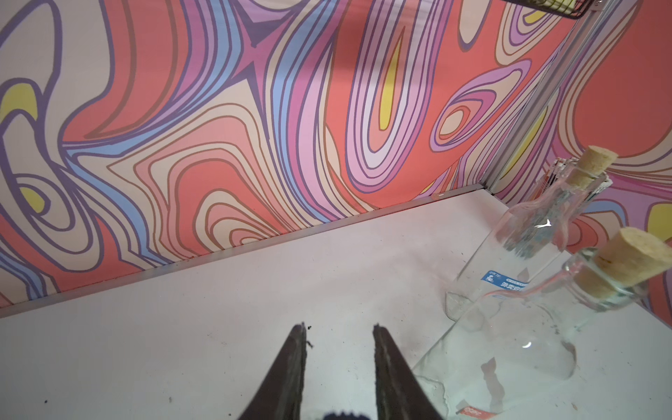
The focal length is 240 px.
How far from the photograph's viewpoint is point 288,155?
15.22 inches

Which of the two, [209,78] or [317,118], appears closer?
[209,78]

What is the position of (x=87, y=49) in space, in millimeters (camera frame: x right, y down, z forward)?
(-237, -139, 222)

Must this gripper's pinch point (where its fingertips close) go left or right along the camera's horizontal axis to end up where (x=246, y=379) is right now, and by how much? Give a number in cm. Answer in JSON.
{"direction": "left", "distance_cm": 10.9}

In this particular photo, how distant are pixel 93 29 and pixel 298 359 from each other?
32.4 cm

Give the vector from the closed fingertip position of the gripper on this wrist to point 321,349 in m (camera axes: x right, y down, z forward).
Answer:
(-0.022, 0.130, 0.222)

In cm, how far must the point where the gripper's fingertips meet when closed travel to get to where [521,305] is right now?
14.5

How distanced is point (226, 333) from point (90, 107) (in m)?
0.287

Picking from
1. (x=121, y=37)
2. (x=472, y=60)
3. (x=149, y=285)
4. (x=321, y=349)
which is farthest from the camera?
(x=472, y=60)

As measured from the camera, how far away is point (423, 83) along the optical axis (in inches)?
16.88

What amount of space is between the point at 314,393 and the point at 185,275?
24.9 cm

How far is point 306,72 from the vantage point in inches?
12.84

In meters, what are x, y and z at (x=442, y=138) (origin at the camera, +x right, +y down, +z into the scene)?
(0.241, -0.147, 0.539)

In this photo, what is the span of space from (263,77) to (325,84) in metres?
0.090

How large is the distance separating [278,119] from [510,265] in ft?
1.168

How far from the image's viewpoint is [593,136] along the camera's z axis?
0.527 meters

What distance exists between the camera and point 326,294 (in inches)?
14.79

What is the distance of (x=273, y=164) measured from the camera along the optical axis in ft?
1.254

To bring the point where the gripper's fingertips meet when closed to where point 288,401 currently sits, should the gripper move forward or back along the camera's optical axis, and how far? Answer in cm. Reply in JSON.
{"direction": "back", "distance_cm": 3.0}

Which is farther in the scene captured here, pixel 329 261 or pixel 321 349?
pixel 329 261

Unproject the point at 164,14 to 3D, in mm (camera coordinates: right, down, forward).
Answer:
(-171, -178, 232)

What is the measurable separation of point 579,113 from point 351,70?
0.569 meters

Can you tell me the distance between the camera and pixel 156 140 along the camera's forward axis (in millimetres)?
289

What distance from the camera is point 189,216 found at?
1.191ft

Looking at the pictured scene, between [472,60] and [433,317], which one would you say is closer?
[433,317]

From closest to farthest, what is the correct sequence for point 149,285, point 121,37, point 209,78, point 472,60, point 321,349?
point 121,37
point 209,78
point 321,349
point 149,285
point 472,60

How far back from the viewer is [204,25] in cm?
25.0
